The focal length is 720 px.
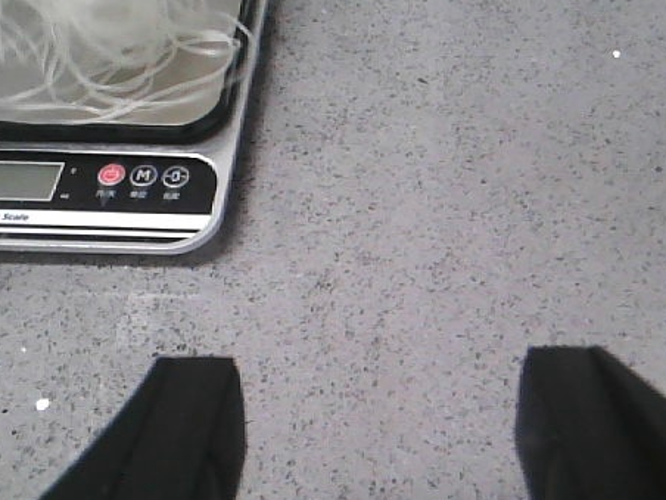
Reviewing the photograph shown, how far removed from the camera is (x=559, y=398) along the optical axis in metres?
0.093

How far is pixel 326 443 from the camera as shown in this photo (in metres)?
0.282

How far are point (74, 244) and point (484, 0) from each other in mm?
267

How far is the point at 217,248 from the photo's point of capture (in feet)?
1.093

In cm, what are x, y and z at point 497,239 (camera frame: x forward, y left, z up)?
(32.7, -7.5, 0.5)

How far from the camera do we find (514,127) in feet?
1.194

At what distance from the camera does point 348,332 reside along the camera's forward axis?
1.006 feet

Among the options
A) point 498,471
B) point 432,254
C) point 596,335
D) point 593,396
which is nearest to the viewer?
point 593,396

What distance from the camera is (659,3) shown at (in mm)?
410

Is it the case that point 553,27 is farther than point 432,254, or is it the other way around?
point 553,27

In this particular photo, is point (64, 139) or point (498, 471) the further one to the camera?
point (64, 139)

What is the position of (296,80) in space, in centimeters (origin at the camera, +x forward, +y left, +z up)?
(39.0, 2.0, 9.2)

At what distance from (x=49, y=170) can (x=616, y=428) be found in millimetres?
302

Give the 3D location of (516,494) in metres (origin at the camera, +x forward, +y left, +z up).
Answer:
(0.267, -0.067, -0.088)

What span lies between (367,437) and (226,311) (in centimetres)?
8.1

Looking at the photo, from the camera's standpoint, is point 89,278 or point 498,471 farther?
point 89,278

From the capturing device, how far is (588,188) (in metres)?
0.340

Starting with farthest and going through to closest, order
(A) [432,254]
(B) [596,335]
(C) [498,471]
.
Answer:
(A) [432,254] > (B) [596,335] > (C) [498,471]

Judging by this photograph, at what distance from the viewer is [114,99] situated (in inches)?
13.37

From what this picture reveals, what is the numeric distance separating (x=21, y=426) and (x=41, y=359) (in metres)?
0.028

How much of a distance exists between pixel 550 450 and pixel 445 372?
20.7cm

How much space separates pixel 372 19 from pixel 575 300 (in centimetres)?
20.4

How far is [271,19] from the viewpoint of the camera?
418mm
